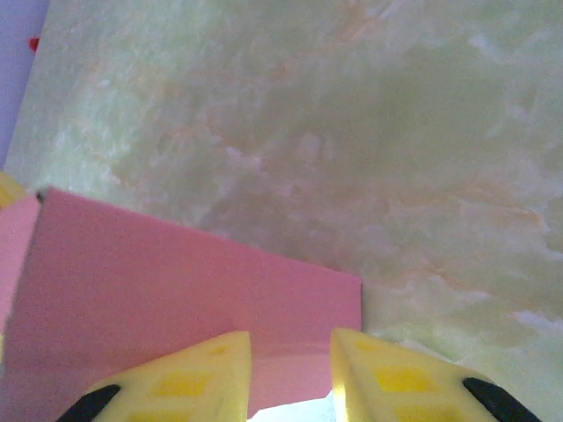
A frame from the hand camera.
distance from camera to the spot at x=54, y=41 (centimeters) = 48.8
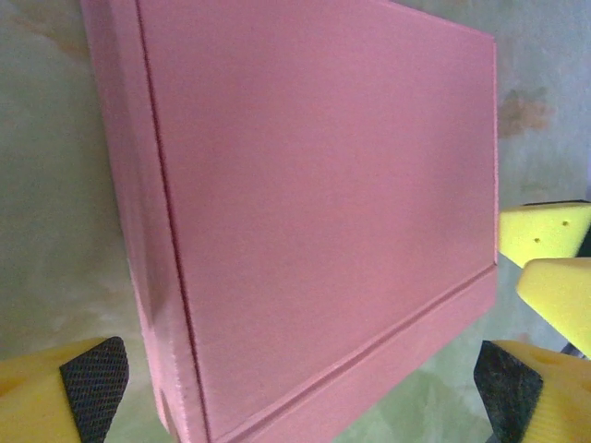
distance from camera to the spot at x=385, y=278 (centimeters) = 14.3
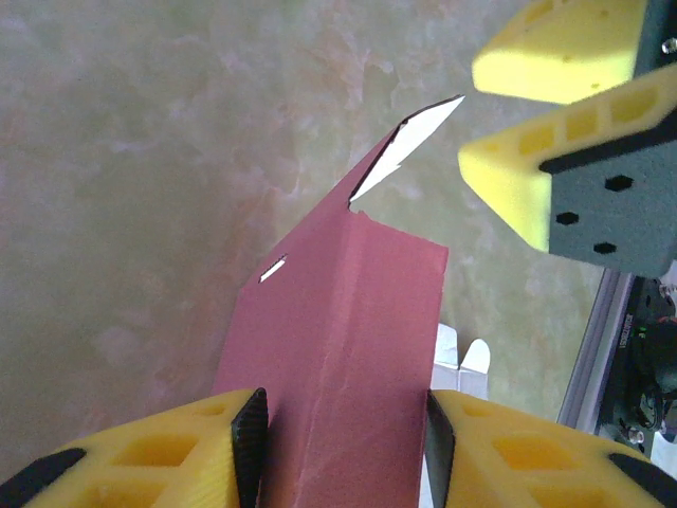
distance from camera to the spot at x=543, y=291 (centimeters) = 34.8
